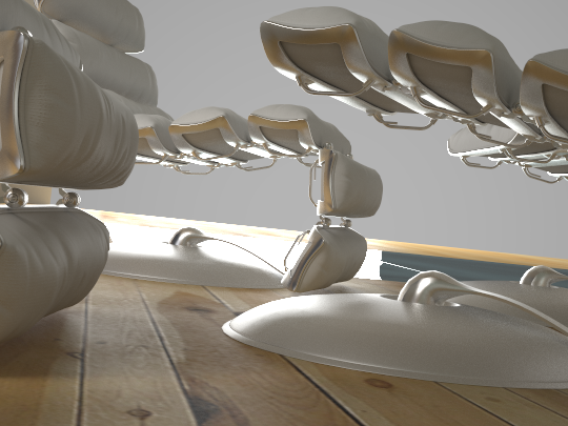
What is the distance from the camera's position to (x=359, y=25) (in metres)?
1.10

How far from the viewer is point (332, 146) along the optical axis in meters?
1.97

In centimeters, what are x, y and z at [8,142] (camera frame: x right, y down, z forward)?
(-23, -6, 80)

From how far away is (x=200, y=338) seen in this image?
1190mm

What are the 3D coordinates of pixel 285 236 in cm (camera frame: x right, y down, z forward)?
(1, 15, 605)

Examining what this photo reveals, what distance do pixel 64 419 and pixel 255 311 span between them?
0.59 metres

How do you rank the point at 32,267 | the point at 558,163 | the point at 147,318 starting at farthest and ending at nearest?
the point at 558,163 > the point at 147,318 > the point at 32,267

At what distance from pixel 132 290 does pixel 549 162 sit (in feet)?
3.25

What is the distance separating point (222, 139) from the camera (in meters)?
1.94

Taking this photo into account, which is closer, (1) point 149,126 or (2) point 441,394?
(2) point 441,394

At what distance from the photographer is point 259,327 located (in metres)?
1.21

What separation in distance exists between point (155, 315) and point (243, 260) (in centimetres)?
73

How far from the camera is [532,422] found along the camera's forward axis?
2.87ft

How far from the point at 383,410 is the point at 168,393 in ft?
0.64

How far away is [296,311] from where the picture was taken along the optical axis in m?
1.22

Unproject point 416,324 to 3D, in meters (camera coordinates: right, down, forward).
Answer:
(0.16, 0.14, 1.15)

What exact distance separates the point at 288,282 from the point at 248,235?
3609mm

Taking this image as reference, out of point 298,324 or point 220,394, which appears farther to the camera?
point 298,324

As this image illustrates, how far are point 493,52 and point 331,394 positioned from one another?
417mm

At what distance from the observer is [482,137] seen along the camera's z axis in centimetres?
147

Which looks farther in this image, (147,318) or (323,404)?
(147,318)

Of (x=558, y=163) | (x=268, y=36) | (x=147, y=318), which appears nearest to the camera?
(x=268, y=36)

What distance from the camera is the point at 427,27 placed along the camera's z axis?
105cm
